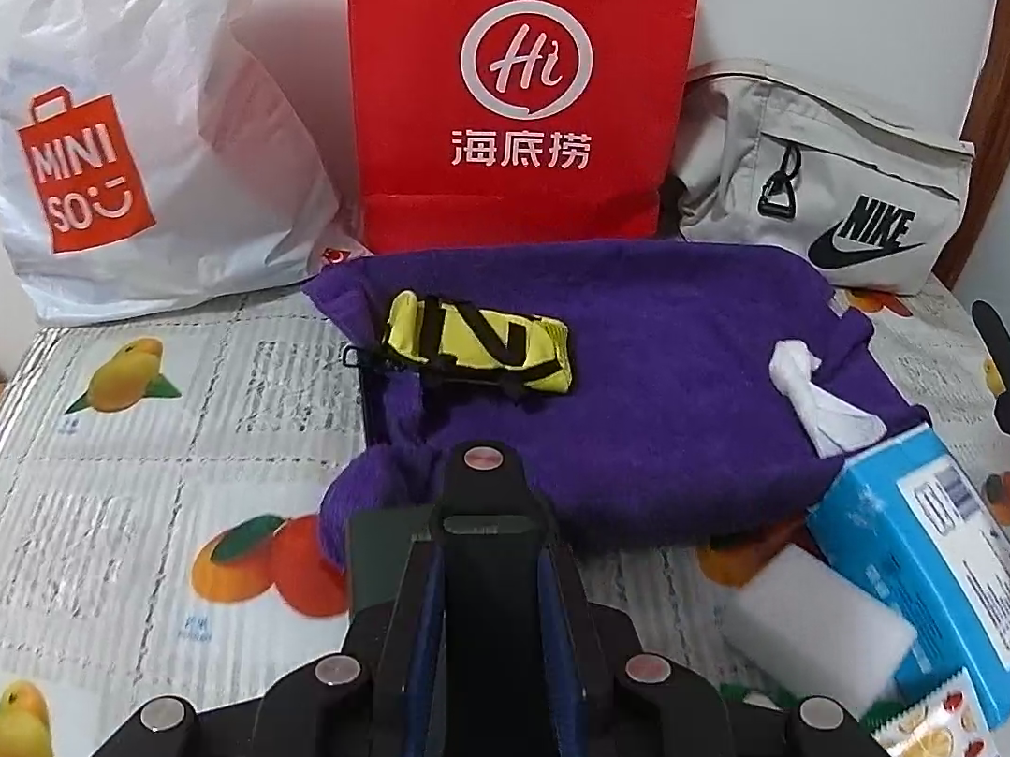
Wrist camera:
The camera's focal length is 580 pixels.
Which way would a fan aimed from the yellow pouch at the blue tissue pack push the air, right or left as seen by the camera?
right
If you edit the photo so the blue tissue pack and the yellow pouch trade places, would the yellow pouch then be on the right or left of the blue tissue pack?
right
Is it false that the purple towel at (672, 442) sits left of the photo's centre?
yes
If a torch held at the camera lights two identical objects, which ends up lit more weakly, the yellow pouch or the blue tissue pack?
the yellow pouch
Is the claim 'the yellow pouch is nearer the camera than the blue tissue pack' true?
no
